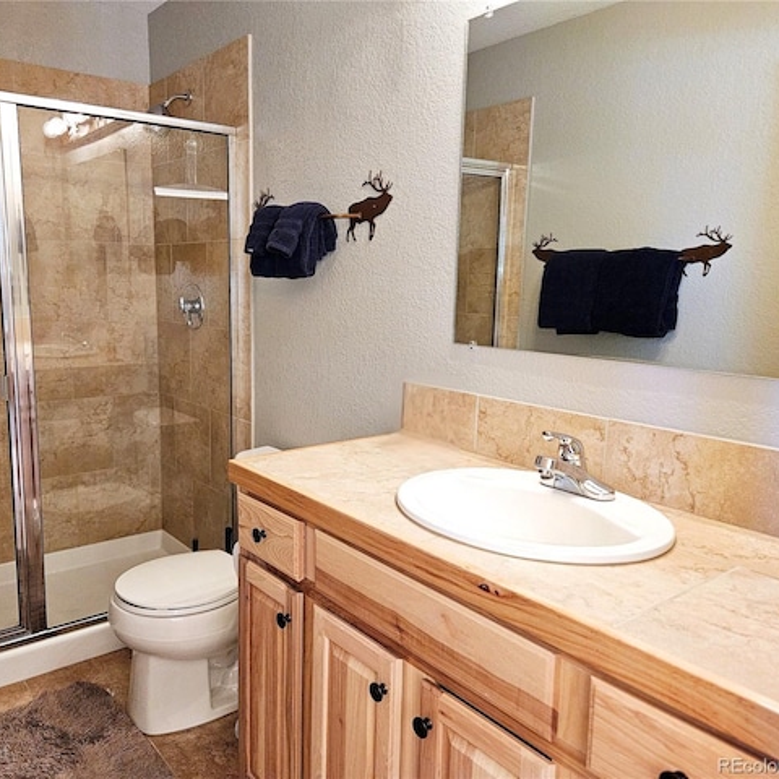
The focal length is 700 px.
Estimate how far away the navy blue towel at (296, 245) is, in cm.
215.8
